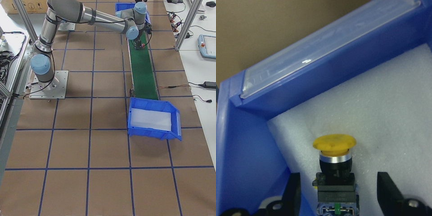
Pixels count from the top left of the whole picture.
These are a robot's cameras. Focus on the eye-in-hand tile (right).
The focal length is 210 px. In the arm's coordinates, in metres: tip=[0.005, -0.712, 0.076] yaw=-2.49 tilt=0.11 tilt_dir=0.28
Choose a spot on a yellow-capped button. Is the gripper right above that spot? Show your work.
Yellow-capped button: pixel (334, 153)
Spot straight below the gripper: (338, 173)
Gap right in the image ≈ -0.003 m
Gap up in the image ≈ 0.015 m
Image right, in the arm's axes = (cos(yaw), sin(yaw)) = (cos(-2.49), sin(-2.49)) = (-0.795, -0.606)
Image up, in the arm's axes = (-sin(yaw), cos(yaw)) = (0.606, -0.795)
Move = gap right × image right + gap up × image up = -0.003 × (-0.795, -0.606) + 0.015 × (0.606, -0.795) = (0.011, -0.010) m
Target = tip + move = (0.005, -0.712) + (0.011, -0.010) = (0.016, -0.722) m
Length of the move = √(0.011² + (-0.010)²) = 0.015 m
Lined up (within 0.02 m)? 0.015 < 0.02, so yes
